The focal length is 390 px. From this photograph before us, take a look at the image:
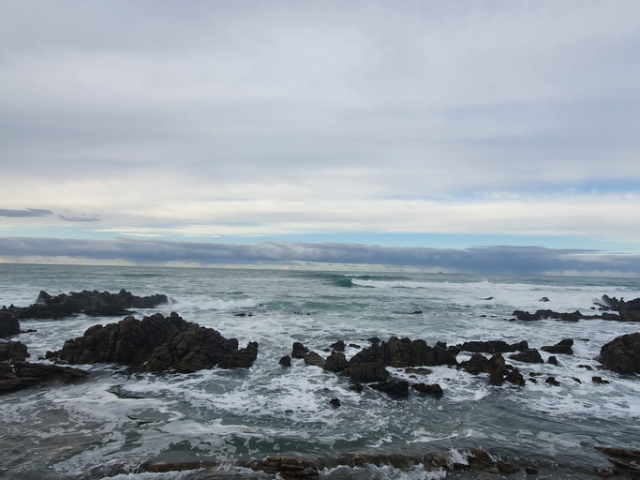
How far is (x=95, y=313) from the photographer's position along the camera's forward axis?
103ft

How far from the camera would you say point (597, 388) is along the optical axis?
1498cm

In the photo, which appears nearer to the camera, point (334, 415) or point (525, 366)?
point (334, 415)

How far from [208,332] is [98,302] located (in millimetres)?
17978

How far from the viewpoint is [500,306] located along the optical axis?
4414cm

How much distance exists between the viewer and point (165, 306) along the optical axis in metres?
39.1

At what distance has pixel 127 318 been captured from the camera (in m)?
20.2

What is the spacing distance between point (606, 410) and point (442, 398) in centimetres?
536

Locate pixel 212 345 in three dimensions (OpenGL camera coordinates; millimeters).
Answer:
(-5302, -5241, -19395)

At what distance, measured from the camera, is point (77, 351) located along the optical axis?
1829 cm

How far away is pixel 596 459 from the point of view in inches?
370

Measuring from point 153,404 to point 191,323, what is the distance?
301 inches

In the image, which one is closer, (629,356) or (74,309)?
(629,356)

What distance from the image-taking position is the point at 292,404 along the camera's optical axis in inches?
529

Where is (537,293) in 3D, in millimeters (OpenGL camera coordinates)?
(32730, -8213, -57351)

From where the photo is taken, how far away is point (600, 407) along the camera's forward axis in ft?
42.8

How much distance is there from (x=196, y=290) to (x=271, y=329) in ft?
105

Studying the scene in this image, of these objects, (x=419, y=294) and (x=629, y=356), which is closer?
(x=629, y=356)

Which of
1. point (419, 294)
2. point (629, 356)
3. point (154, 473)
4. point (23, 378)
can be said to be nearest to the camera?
point (154, 473)

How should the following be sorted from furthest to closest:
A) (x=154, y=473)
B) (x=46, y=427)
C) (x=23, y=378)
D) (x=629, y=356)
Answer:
1. (x=629, y=356)
2. (x=23, y=378)
3. (x=46, y=427)
4. (x=154, y=473)

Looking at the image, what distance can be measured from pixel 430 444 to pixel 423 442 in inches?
8.2

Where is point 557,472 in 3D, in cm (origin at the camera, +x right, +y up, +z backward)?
(551, -542, -883)

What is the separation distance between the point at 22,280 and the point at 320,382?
6910 centimetres
